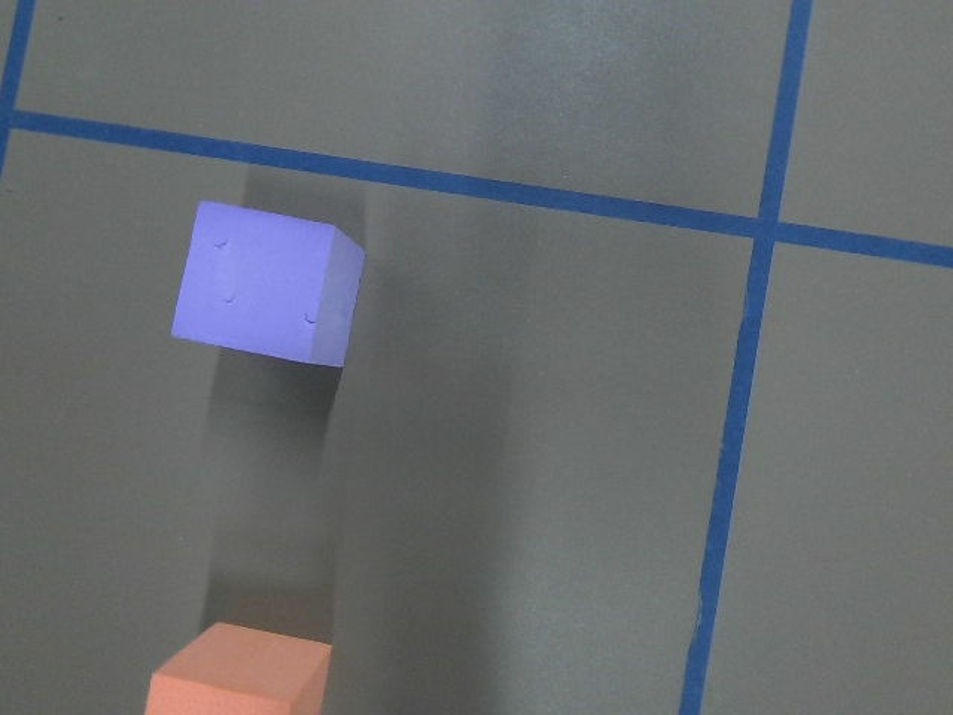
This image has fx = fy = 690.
Is the purple block near (270,282) narrow enough for the robot's fingers, which open to 12 cm?
Answer: Yes.
From the purple block near (270,282) to the orange block near (233,671): what is the 3D move in camera-relative left/right, up/down and forward/back? I need it in centimeters.
Answer: Left by 1.9 cm, down by 16.9 cm, forward by 0.9 cm.
